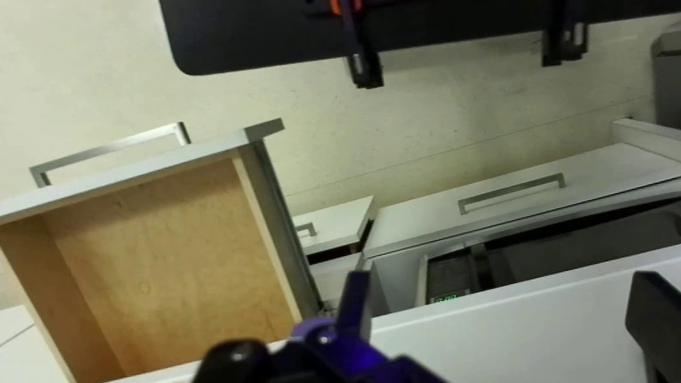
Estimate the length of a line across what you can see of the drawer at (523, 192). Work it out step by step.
Physical size ≈ 69.9 cm
Opposite edges: (370, 233), (662, 156)
Size in the image = √((662 − 370)² + (233 − 156)²) = 302 px
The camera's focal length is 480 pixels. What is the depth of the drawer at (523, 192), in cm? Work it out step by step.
Distance from the camera = focal length × physical size ÷ size in the image = 480 × 69.9 ÷ 302 = 111.1 cm
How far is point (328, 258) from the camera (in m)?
1.071
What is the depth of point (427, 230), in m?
1.053
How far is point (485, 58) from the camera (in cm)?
135.2
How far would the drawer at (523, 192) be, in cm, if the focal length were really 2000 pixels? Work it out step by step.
Distance from the camera = focal length × physical size ÷ size in the image = 2000 × 69.9 ÷ 302 = 462.9 cm
